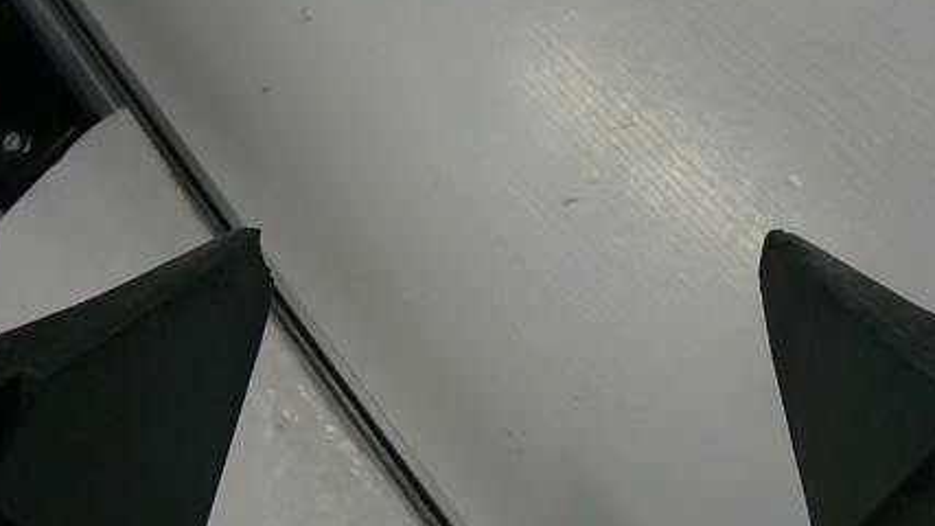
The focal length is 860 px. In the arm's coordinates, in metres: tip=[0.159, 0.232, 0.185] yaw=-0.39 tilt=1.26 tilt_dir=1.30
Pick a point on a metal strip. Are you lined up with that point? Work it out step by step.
Metal strip: pixel (66, 27)
Spot straight below the gripper: (696, 363)
Error right in the picture ≈ -0.318 m
Error up in the picture ≈ 0.182 m
Picture right, in the arm's axes = (cos(yaw), sin(yaw)) = (cos(-0.39), sin(-0.39)) = (0.925, -0.380)
Picture up, in the arm's axes = (-sin(yaw), cos(yaw)) = (0.380, 0.925)
Move = error right · picture right + error up · picture up = -0.318 · (0.925, -0.380) + 0.182 · (0.380, 0.925) = (-0.225, 0.289) m
Goal = tip + move = (0.159, 0.232) + (-0.225, 0.289) = (-0.066, 0.521) m
Distance to move = √((-0.225)² + 0.289²) = 0.366 m
Lined up (within 0.02 m)? 0.366 ≥ 0.02, so no
